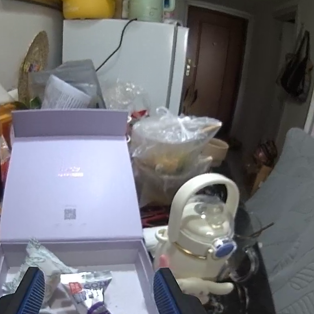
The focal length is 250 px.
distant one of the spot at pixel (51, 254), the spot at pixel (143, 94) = spot at pixel (143, 94)
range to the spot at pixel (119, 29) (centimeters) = 91.2
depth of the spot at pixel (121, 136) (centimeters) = 50.0
